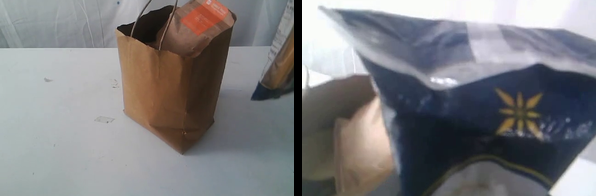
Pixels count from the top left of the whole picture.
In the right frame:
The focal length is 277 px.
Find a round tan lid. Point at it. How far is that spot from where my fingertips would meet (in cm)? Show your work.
Where the fingertips would meet: pixel (459, 170), depth ≈ 12.0 cm
Round tan lid: pixel (307, 155), depth ≈ 38.1 cm
Forward = object depth − fingertip depth = 38.1 − 12.0 = 26.1 cm
Right of the fingertips ≈ -20.8 cm
Down from the fingertips ≈ 4.8 cm
Distance = √(forward² + right² + down²) = √(26.1² + (-20.8)² + 4.8²) = 33.7 cm
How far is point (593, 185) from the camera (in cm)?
67.2
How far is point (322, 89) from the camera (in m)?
0.396
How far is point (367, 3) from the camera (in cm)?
74.5
